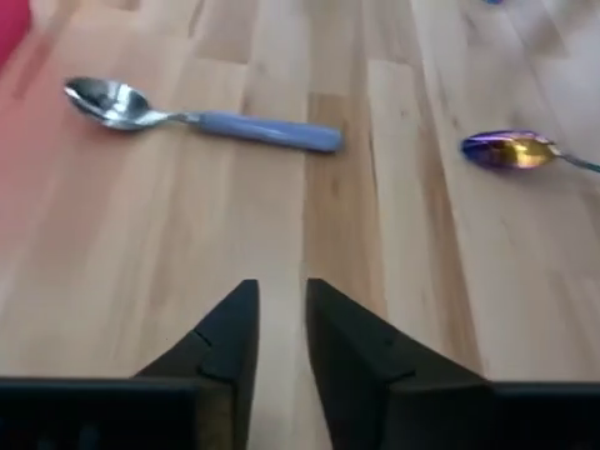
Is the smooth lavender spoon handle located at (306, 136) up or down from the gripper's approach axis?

Up.

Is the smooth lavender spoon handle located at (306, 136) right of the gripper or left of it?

Right.

